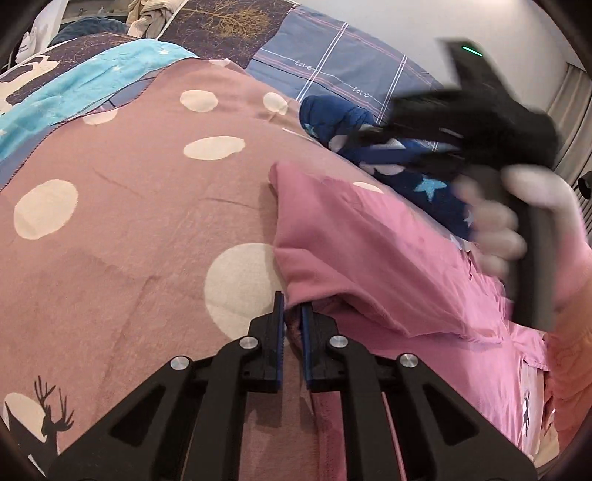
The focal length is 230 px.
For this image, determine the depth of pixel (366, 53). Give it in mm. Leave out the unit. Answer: 690
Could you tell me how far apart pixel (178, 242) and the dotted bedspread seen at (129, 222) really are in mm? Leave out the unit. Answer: 43
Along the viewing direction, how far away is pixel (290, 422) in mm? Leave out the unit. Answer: 81
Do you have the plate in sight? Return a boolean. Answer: False
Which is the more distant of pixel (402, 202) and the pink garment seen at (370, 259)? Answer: pixel (402, 202)
